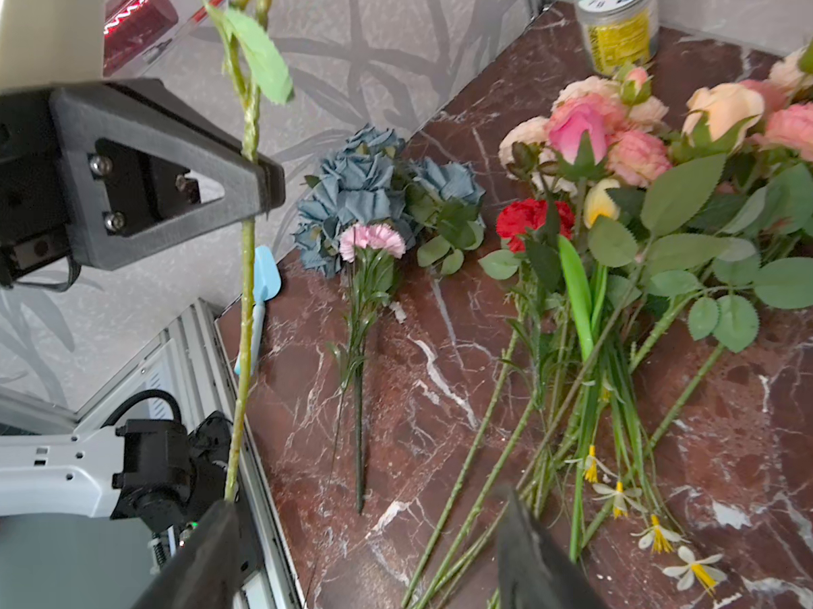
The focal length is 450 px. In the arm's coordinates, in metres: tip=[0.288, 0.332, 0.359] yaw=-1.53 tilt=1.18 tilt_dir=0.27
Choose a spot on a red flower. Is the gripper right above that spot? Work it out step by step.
Red flower: at (528, 219)
Spot straight below the gripper: (592, 606)
Offset right in the image: about 0.031 m (measured parallel to the ground, though from here the point appears left of the landing spot)
Offset up in the image: about 0.277 m
Image right, in the arm's axes = (cos(yaw), sin(yaw)) = (cos(-1.53), sin(-1.53)) = (0.041, -0.999)
Image up, in the arm's axes = (-sin(yaw), cos(yaw)) = (0.999, 0.041)
Move = offset right * image right + offset up * image up = 0.031 * (0.041, -0.999) + 0.277 * (0.999, 0.041) = (0.278, -0.020) m
Goal = tip + move = (0.288, 0.332) + (0.278, -0.020) = (0.566, 0.312) m
Length of the move = sqrt(0.278^2 + (-0.020)^2) = 0.279 m
Lined up (within 0.02 m)? 0.279 >= 0.02, so no
